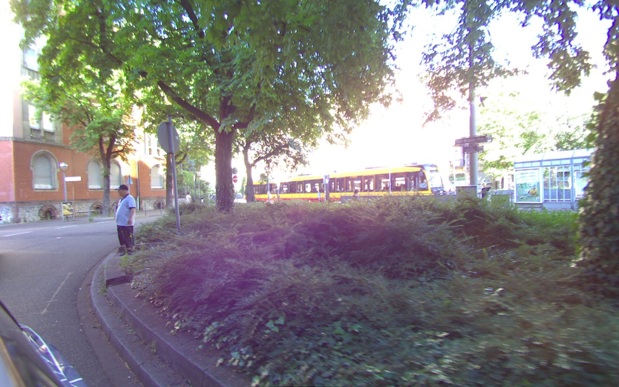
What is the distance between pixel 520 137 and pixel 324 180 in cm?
2219

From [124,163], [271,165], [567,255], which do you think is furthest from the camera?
[124,163]

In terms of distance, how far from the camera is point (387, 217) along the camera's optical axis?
14.5ft

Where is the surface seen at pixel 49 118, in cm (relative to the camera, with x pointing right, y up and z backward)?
(-1850, 523, -2336)

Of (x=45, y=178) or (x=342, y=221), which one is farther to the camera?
(x=45, y=178)

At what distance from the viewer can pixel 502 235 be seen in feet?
16.9

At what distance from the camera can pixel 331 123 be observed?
12980 mm

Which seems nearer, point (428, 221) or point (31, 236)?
point (428, 221)

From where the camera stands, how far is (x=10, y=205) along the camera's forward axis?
20.2 metres

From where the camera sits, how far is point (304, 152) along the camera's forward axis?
22162 millimetres

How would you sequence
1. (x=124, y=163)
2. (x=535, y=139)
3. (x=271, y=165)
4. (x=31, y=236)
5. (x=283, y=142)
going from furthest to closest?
(x=535, y=139) → (x=124, y=163) → (x=271, y=165) → (x=283, y=142) → (x=31, y=236)

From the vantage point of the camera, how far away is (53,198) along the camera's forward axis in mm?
22990

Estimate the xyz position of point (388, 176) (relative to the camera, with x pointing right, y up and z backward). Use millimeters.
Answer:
(6679, 1206, -25496)

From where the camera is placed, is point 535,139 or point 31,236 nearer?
point 31,236

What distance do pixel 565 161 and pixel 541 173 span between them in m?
1.17

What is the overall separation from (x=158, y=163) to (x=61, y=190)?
10.1 metres

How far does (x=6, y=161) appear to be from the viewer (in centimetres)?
2026

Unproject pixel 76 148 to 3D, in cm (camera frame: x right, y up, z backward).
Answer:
(-1530, 284, -2154)

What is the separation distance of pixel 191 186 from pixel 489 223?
41.9m

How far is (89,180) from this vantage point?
2653 cm

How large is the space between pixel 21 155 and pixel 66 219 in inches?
201

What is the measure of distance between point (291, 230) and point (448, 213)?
3.11 m

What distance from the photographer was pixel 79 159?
25544 mm
